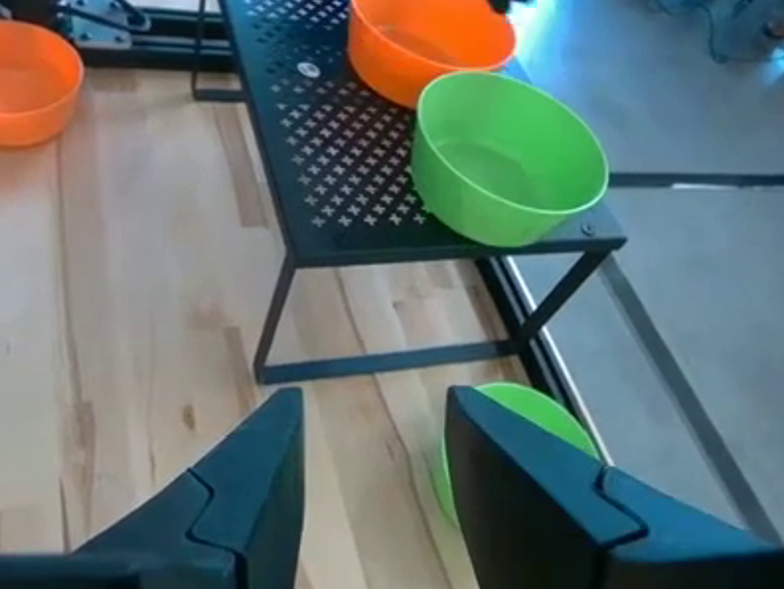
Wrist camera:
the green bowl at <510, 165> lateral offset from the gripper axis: 10.8 centimeters right
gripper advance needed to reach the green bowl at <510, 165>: 33.5 centimeters
